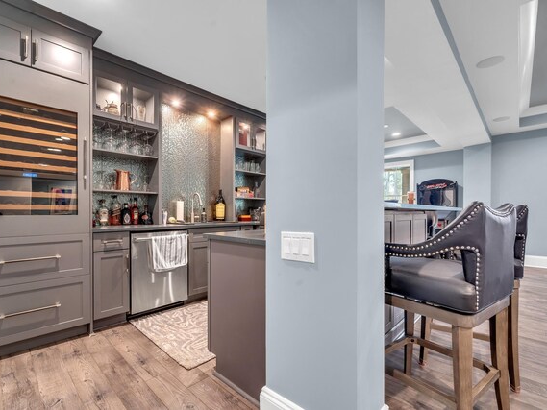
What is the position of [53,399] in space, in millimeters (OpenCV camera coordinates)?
(-1279, 1132, 1532)

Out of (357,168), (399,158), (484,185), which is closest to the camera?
(357,168)

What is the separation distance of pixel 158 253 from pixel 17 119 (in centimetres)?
160

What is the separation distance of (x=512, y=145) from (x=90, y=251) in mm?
7737

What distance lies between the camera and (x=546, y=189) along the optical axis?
5.57 m

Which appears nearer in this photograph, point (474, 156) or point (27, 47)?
point (27, 47)

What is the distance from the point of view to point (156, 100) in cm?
316

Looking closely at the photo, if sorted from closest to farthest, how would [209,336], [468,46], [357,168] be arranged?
[357,168] → [209,336] → [468,46]

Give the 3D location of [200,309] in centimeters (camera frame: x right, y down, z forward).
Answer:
(-83, 118, 304)

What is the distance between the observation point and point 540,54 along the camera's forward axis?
341cm

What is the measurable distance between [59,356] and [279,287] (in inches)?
76.1

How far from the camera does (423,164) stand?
7.29 meters

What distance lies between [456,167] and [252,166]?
5.28 m

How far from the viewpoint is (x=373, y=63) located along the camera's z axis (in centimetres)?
116

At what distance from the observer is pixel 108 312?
8.20ft

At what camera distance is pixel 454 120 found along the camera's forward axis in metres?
4.61

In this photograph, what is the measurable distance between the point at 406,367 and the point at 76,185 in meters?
2.85

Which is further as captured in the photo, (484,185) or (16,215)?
(484,185)

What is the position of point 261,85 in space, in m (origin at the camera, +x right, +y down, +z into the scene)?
(-0.16, -1.55, 3.54)

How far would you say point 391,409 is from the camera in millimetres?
1540

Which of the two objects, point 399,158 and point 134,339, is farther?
point 399,158

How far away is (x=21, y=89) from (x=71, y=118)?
1.19 feet

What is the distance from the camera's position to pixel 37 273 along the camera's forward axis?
82.2 inches
